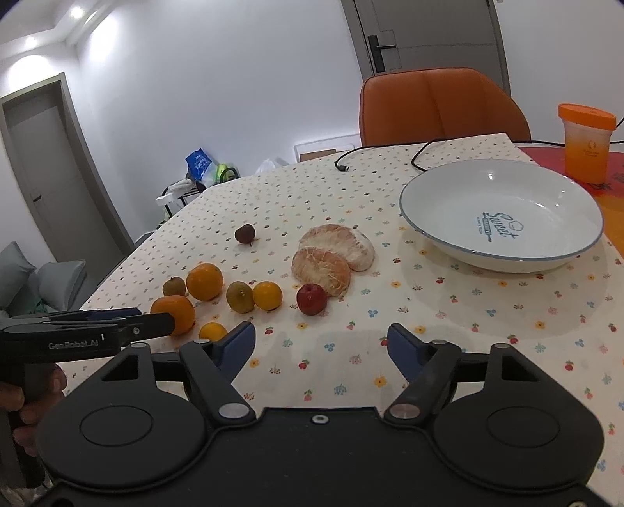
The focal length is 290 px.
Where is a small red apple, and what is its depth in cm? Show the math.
Location: (311, 296)
Endpoints: (302, 285), (320, 312)
Apparent size = sqrt((320 - 302)^2 + (312 - 285)^2) = 32 px
True size: about 2.4 cm
Depth = focal length * true size / apparent size = 290 * 2.4 / 32 = 21.8 cm
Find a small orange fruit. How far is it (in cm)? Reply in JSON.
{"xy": [204, 280], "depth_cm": 26.1}
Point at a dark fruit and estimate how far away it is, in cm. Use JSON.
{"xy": [245, 234], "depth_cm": 34.7}
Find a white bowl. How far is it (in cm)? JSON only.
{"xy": [497, 215], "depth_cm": 25.7}
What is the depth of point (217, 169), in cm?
184.7
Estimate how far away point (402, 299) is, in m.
0.212
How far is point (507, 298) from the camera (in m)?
0.181
